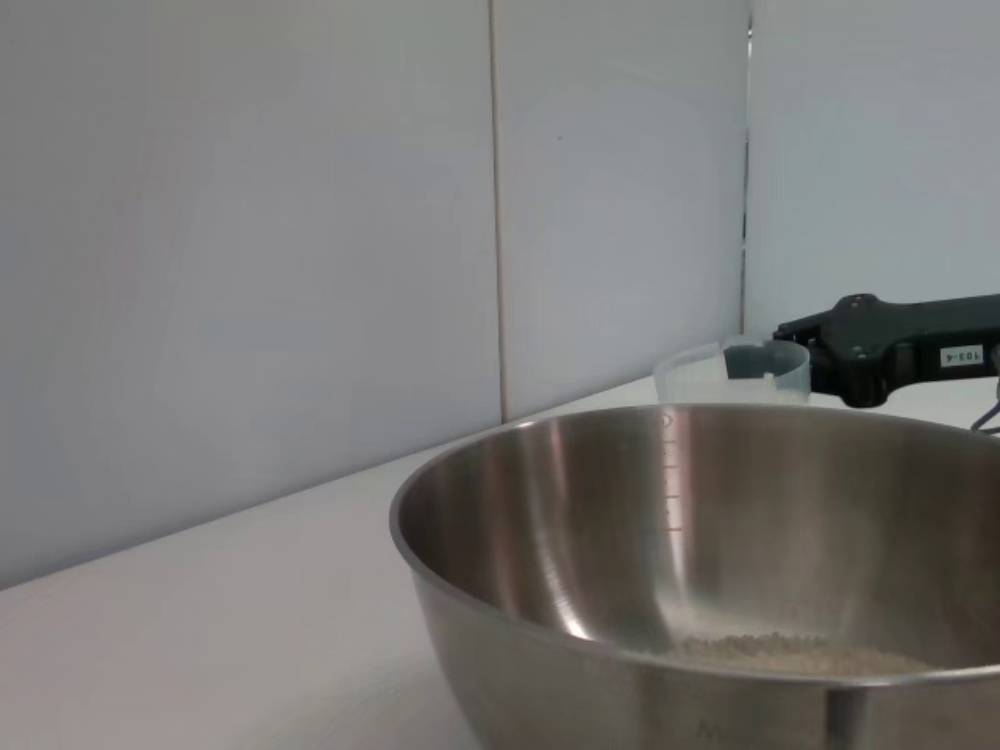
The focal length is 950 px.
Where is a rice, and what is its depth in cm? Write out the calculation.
Position in the image: (772, 652)
Endpoints: (684, 643), (934, 669)
Span in pixels = sqrt((934 - 684)**2 + (669 - 643)**2) = 251 px
Physical span ~ 8.6 cm
Depth = focal length * physical span / span in pixels = 950 * 8.6 / 251 = 32.5 cm
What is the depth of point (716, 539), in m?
0.372
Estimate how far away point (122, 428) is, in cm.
49.6
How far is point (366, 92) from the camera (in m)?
0.575
